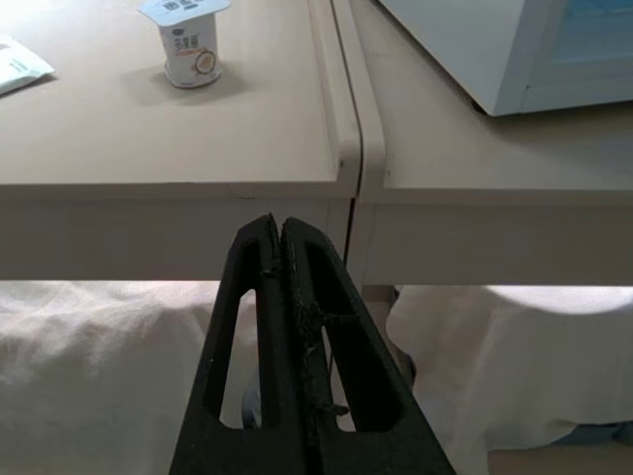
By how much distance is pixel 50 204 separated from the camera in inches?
16.86

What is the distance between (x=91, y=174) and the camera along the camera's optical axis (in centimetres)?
42.8

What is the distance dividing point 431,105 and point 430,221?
0.111 metres

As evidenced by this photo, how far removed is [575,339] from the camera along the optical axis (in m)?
0.740

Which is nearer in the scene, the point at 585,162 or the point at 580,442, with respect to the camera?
the point at 585,162

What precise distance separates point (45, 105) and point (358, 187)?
0.263 m

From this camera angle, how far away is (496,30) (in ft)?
1.526

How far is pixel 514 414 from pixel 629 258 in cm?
35.2

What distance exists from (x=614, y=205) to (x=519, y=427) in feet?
1.413

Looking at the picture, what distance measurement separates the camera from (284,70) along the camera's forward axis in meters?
0.560

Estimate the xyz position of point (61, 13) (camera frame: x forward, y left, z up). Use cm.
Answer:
(64.0, 26.4, 23.2)

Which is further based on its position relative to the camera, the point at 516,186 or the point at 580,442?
the point at 580,442

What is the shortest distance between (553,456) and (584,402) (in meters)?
0.100

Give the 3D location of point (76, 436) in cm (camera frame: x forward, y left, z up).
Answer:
(74.5, 29.9, -24.8)

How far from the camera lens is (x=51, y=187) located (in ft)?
1.376

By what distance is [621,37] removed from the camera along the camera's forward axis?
1.649 ft

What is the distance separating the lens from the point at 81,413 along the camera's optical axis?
733 millimetres

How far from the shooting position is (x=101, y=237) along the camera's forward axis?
0.454 meters

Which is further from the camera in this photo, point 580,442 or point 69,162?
point 580,442

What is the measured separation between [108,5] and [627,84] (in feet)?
1.596

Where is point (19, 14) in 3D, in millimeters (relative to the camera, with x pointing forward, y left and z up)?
(637, 309, 232)
